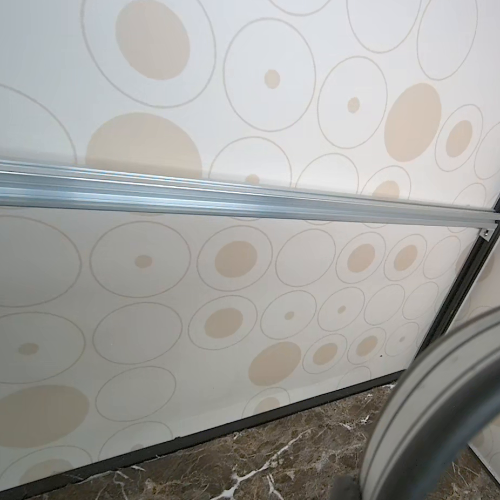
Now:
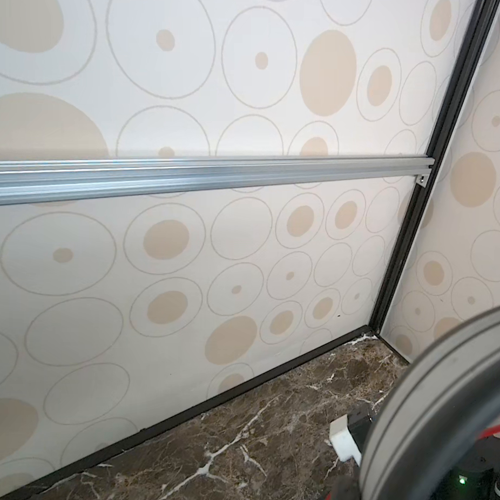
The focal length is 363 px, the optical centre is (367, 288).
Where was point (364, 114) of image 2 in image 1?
[440, 164]
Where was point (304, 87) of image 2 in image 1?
[388, 133]
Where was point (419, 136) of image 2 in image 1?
[489, 191]
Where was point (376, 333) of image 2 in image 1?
hidden
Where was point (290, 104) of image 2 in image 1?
[372, 147]
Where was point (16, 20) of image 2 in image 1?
[151, 51]
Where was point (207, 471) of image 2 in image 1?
[232, 495]
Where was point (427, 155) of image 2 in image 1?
[495, 210]
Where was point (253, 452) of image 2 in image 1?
[279, 484]
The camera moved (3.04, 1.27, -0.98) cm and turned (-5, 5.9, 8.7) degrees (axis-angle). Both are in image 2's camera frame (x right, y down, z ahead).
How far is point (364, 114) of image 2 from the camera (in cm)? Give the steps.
Match in image 1: (440, 164)
Lens distortion: small, but non-square pixels can throw off triangulation
Depth by eye ≈ 61.6 cm
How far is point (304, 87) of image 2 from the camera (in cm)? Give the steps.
Match in image 1: (388, 133)
Lens distortion: small, but non-square pixels can throw off triangulation
Depth by eye ≈ 51.1 cm
